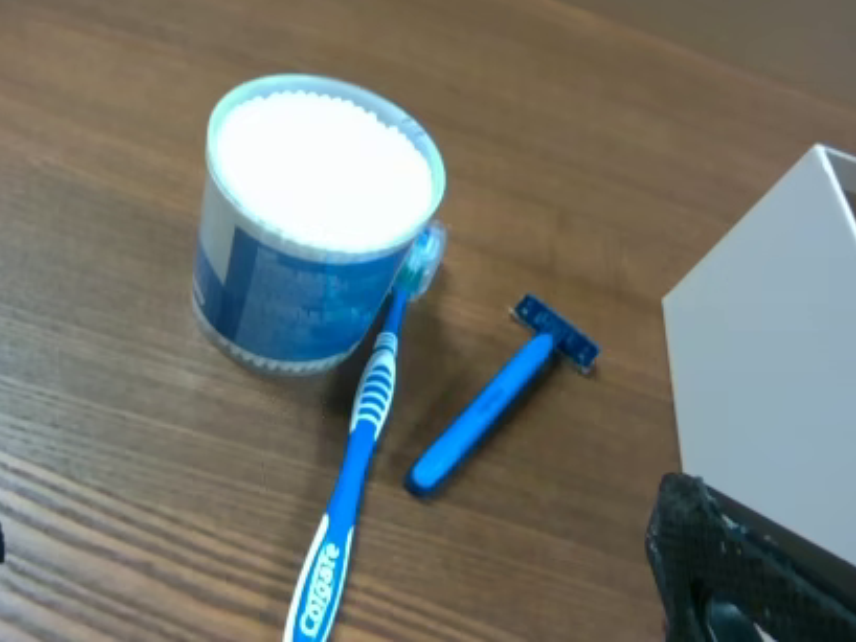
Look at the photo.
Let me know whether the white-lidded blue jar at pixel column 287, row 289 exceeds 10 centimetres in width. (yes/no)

no

